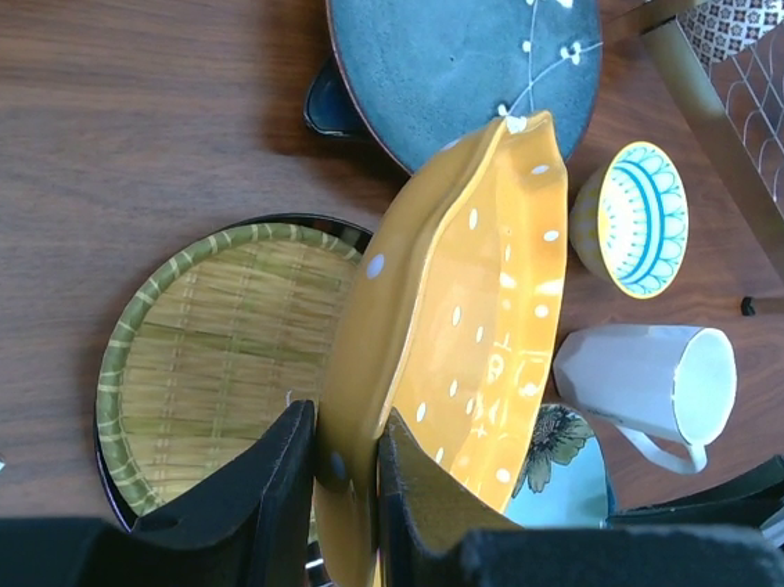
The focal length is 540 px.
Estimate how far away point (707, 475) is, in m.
0.607
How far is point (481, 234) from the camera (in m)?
0.207
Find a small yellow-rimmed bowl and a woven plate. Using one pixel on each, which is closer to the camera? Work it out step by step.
Small yellow-rimmed bowl: at (630, 208), depth ~ 47.1 cm
Woven plate: at (223, 338), depth ~ 28.0 cm
Depths: 28.0 < 47.1
Closer: woven plate
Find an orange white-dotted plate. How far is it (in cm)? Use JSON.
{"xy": [448, 324], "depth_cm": 19.7}
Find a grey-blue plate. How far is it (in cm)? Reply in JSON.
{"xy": [432, 58], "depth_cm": 32.7}
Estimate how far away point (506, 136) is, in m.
0.170
